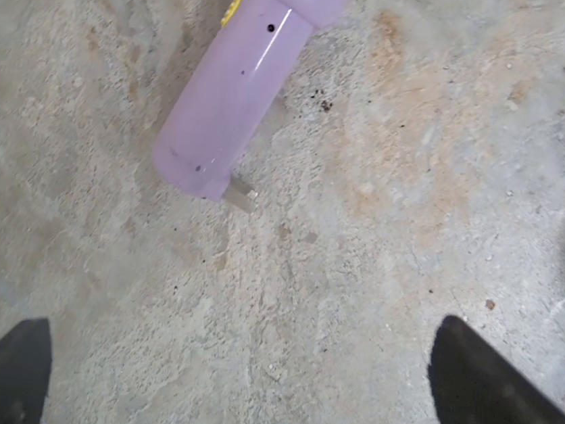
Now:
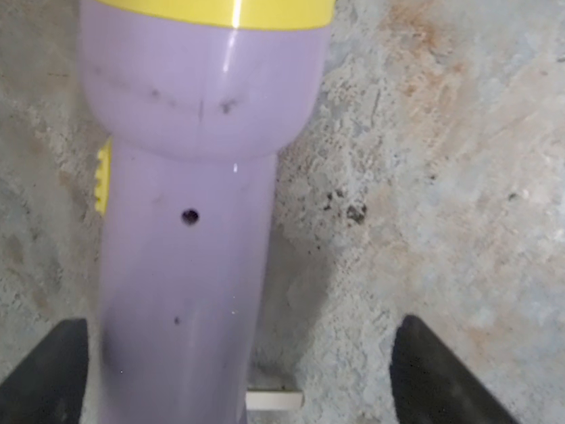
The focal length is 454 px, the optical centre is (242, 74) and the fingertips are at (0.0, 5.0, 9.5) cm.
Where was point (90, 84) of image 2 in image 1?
out of view
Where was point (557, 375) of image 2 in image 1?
[392, 235]
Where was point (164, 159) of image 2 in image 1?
out of view
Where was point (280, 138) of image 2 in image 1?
[322, 16]
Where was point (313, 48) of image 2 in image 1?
out of view
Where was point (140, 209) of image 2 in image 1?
[251, 16]
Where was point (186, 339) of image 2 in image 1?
[241, 83]
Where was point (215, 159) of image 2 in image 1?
[294, 7]
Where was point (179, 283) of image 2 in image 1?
[253, 61]
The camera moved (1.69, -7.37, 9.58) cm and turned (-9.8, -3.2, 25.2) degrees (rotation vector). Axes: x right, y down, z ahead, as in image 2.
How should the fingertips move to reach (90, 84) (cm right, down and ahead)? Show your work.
In image 1: out of view, so can't triangulate
Depth by eye ≈ 7.8 cm
Right of the camera = (x - centre x) · depth / focal length = (90 - 242) · 7.8 / 454 = -2.6 cm
Down from the camera = (y - centre y) · depth / focal length = (84 - 74) · 7.8 / 454 = 0.2 cm
From the fingertips = (right, down, depth) - fingertips = (-2.6, 0.2, 7.8) - (0.0, 5.0, 9.5) = (-2.6, -4.8, -1.7) cm
If I closed now, would that point be between the fingertips? no
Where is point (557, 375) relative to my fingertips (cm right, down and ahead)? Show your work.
In image 1: (392, 235)
Lens distortion: small
With the camera's turn undone = (392, 235) rotated by (9.8, 3.2, -25.2) degrees = (452, 74)
Parallax in y = 74 - 375 = -301 px
Pixels from centre = 74 - 74 = 0 px
Depth = (focal length · move down - pixels from centre · move ahead) / parallax = (454 · (-7.37) - 0 · 9.58) / (-301) = (-3345.98 - 0) / (-301) = -3345.98 / (-301) = 11.1 cm
Right of the camera ≈ 7.7 cm
Down from the camera ≈ 6.9 cm
From the fingertips = (right, down, depth) - fingertips = (7.7, 6.9, 11.1) - (0.0, 5.0, 9.5) = (7.7, 1.9, 1.6) cm
If I closed now, would that point be between the fingertips? no
